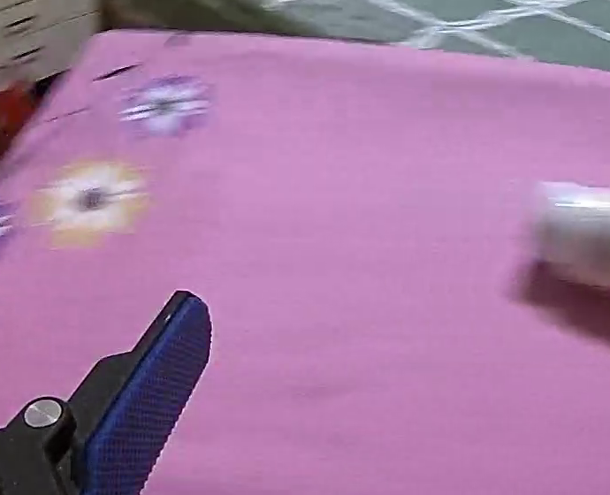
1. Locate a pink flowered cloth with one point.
330,278
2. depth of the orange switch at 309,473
No orange switch visible.
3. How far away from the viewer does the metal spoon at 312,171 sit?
Can't see any metal spoon.
